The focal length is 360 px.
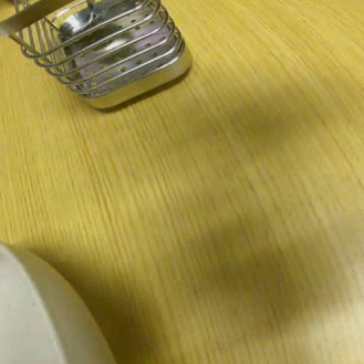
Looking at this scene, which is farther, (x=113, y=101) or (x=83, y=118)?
(x=83, y=118)

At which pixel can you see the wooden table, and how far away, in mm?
[315, 204], 158 mm

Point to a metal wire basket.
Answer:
(99, 30)

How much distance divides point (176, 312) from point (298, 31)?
19.5 cm

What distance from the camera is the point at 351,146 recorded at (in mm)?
162

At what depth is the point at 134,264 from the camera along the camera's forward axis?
0.17 metres

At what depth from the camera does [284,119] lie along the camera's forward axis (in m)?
0.18

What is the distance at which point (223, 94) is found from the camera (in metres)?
0.20

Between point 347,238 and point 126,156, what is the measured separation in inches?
4.90

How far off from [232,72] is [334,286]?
137 millimetres

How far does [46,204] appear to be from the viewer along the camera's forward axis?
8.23 inches

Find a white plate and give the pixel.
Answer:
(4, 359)

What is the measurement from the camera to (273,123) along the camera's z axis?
18.0 cm

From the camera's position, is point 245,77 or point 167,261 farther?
point 245,77

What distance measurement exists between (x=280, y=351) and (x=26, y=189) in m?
0.18

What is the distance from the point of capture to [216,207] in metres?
0.17

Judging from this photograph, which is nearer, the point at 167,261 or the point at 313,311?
the point at 313,311

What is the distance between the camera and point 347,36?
7.30 inches

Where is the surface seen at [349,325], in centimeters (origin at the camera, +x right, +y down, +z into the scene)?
(7.6, 6.4, 13.3)

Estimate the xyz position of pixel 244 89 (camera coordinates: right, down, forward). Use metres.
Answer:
(0.036, -0.059, 0.192)
